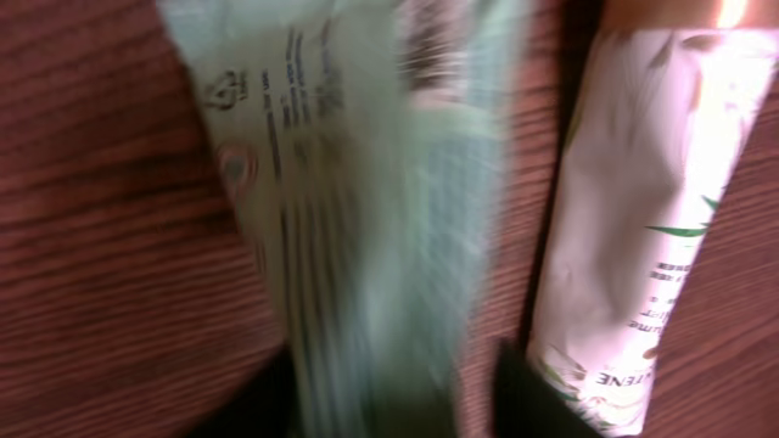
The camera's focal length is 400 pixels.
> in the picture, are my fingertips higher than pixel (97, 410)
yes
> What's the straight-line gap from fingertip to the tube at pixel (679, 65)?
about 4.3 in
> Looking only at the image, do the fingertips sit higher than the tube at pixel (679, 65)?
no
